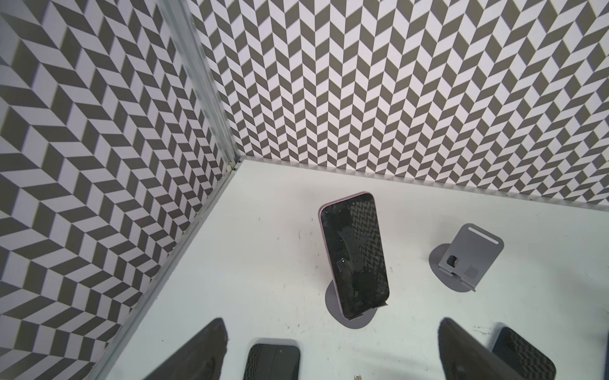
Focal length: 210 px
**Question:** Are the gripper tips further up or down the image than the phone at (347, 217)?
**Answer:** In the image, the gripper tips appear further down.

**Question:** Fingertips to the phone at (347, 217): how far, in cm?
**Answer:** 17.4 centimetres from the fingertips.

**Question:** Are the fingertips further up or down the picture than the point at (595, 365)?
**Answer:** The fingertips are further up in the picture.

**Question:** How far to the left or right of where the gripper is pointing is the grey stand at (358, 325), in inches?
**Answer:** About 2.2 inches right.

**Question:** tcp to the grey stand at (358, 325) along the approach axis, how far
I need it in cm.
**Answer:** That'd be 14.9 centimetres.

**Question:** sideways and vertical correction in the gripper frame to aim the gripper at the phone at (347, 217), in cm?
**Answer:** Move 3.3 centimetres right and 4.7 centimetres down.

